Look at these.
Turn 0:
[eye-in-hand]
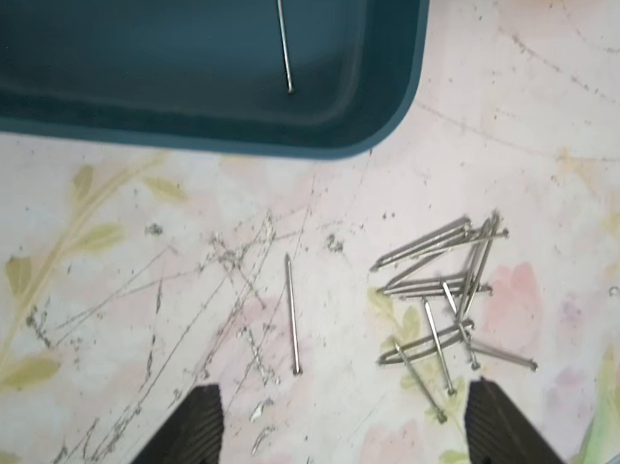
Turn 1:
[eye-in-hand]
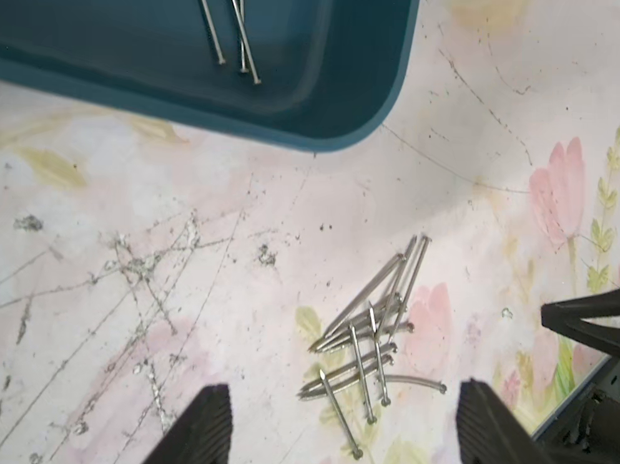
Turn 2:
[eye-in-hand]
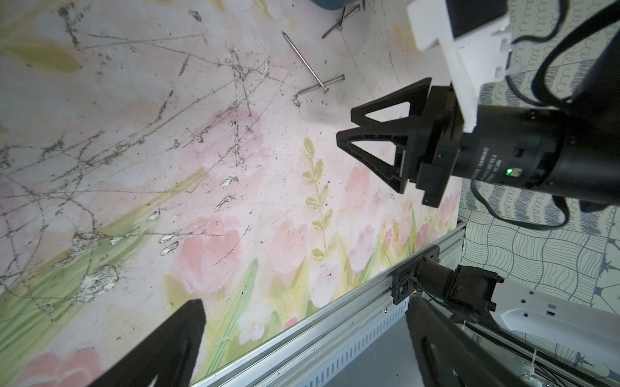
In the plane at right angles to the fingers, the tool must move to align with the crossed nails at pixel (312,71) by 0.8 centimetres right and 8.7 centimetres up.
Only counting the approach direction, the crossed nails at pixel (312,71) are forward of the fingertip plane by 21.4 centimetres.
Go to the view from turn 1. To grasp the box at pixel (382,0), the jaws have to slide right.
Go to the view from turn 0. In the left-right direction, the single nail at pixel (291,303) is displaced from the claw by 3.4 centimetres left.
